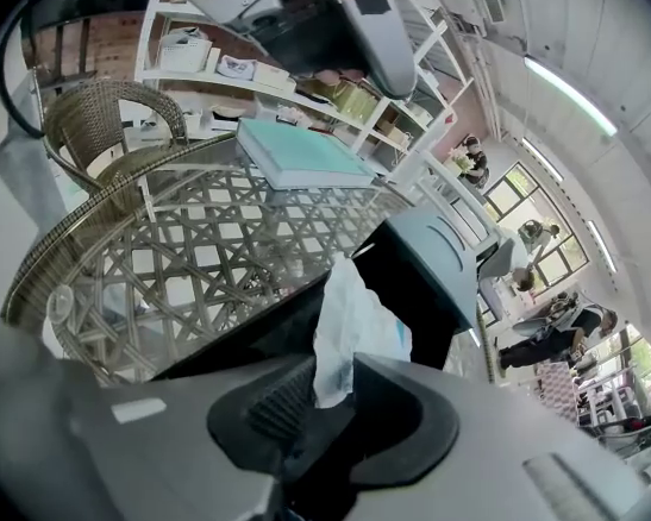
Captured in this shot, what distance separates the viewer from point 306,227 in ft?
0.798

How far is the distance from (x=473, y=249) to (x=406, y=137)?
1878 mm

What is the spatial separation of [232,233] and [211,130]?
149.0 centimetres

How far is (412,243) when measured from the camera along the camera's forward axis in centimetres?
18.1

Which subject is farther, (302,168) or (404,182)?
(404,182)

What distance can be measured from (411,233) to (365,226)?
0.130m

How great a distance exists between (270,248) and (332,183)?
18.6 cm

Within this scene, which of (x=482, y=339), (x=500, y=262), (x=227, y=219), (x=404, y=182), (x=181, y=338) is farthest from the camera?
(x=404, y=182)

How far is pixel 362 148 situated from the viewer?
2.351 meters

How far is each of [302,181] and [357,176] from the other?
0.125m

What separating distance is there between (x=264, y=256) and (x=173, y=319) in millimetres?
105

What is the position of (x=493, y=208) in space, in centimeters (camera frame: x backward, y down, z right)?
(-390.6, -155.7, 487.5)

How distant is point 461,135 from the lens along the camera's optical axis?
301.3cm

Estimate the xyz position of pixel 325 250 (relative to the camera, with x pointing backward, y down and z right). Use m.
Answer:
(-0.236, -0.013, 0.000)

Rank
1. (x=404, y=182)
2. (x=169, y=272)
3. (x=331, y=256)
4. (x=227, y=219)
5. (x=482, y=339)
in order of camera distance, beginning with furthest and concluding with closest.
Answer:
(x=404, y=182) → (x=482, y=339) → (x=331, y=256) → (x=227, y=219) → (x=169, y=272)

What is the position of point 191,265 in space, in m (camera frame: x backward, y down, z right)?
(-0.144, 0.004, -0.123)

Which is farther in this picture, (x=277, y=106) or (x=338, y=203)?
(x=277, y=106)

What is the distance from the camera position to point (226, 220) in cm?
18.8

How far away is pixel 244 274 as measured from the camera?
0.166 m

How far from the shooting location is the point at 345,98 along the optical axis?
1287mm

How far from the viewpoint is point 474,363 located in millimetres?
227

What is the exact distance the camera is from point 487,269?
1.108m

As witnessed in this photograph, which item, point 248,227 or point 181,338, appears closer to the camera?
point 181,338
